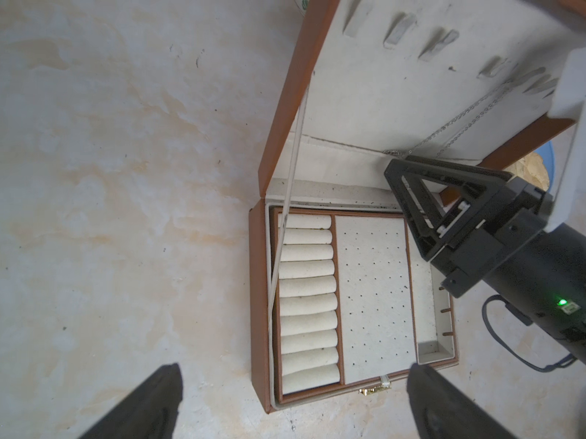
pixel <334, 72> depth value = 0.135 m.
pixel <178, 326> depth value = 0.231 m.
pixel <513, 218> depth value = 0.133 m.
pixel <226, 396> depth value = 0.236 m.
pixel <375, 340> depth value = 0.229 m.
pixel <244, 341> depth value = 0.251 m.
